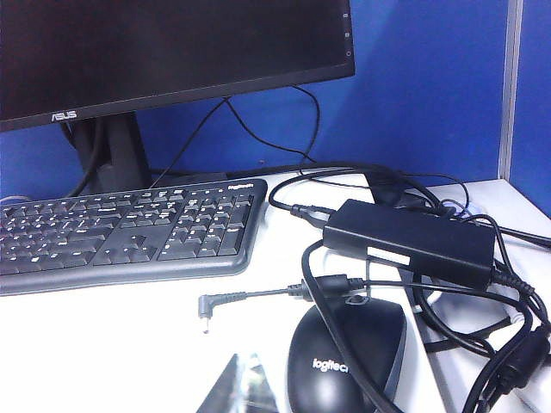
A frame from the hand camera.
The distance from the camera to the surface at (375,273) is 317 millimetres.
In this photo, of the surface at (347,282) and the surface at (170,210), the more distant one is the surface at (170,210).
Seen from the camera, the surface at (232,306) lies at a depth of 306 millimetres.
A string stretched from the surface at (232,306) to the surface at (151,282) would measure 97 millimetres.
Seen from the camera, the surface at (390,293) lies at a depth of 293 millimetres.
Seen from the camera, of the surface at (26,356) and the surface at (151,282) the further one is the surface at (151,282).
